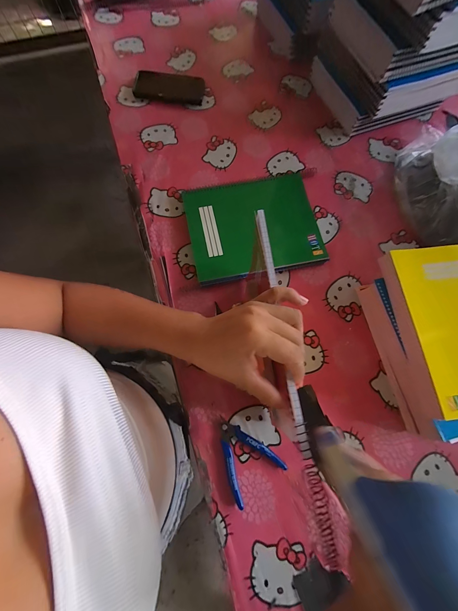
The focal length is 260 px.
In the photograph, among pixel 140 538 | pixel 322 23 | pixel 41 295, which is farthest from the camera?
pixel 322 23

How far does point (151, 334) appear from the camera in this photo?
0.26 metres

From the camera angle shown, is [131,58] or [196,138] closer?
[196,138]

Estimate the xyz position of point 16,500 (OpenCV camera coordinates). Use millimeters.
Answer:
(-114, 105, 139)

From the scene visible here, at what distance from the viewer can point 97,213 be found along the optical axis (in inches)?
70.79

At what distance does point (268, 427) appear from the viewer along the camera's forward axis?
1.359ft

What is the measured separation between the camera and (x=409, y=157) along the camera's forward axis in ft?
1.84

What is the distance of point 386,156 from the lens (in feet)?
1.94

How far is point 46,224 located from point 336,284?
2.02 meters

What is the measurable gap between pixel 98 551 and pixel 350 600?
0.21 metres

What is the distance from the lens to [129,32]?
0.71m

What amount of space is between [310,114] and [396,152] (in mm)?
221

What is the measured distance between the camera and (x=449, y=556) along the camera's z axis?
0.12m

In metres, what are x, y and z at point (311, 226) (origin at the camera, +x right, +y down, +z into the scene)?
(0.162, -0.154, 0.507)

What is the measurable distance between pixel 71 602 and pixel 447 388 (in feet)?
1.44

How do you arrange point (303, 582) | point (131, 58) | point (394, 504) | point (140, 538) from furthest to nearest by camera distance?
point (131, 58)
point (303, 582)
point (140, 538)
point (394, 504)

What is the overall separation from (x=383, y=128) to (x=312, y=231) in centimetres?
35.8

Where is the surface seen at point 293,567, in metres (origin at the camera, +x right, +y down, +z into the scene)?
(0.090, 0.364, 0.360)

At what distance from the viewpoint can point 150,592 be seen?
0.540 ft

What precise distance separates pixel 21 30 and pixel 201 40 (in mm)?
1065

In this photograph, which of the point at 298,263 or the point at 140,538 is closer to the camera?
the point at 140,538

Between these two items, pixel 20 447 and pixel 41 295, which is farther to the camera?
pixel 41 295

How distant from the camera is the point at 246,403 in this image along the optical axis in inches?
16.74
